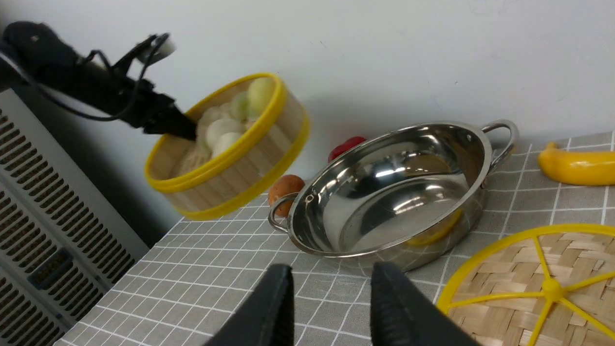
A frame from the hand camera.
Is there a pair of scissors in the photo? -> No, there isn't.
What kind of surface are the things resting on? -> A grey tiled surface
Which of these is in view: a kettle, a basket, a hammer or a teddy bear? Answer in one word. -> Basket
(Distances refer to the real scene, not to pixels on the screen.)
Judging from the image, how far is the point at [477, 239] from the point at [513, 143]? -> Roughly 4.4 inches
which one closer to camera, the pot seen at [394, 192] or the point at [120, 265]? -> The pot seen at [394, 192]
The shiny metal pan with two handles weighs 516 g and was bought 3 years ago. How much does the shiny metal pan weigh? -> The shiny metal pan weighs 516 g.
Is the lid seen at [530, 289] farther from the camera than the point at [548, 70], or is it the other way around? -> The point at [548, 70]
